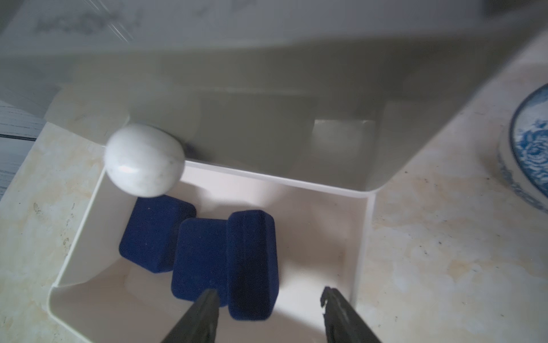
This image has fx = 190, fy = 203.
Operator: In 3D, how far are the fingertips from the upright blue box at (x=251, y=265)?
Robot: 1.3 inches
